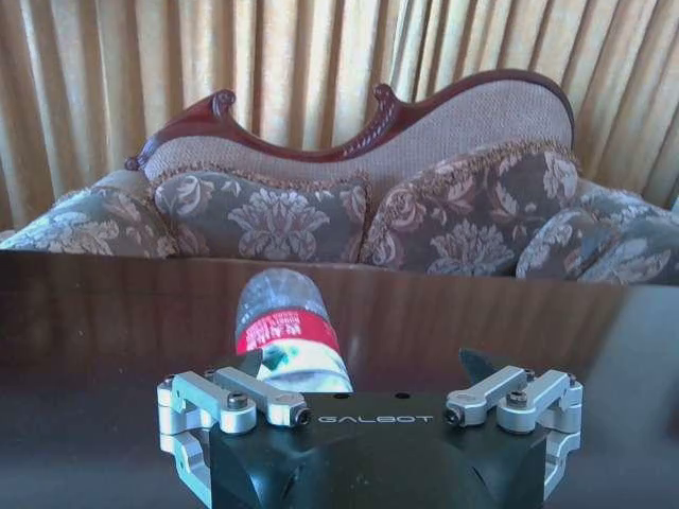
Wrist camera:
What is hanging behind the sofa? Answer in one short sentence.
Curtains are hanging behind the sofa.
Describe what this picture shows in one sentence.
A robot gripper reaches over a dark, shiny table with a clear plastic bottle on it, facing an ornate sofa with cushions in front of beige curtains.
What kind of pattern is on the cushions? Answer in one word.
Floral
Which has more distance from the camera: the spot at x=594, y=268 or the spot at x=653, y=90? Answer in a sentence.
The spot at x=653, y=90 is further away.
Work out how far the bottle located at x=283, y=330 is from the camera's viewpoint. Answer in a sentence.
That's 24.9 centimetres.
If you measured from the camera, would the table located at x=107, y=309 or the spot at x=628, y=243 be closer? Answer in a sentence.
That would be the table located at x=107, y=309.
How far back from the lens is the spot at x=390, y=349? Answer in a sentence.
That's 33.9 centimetres.
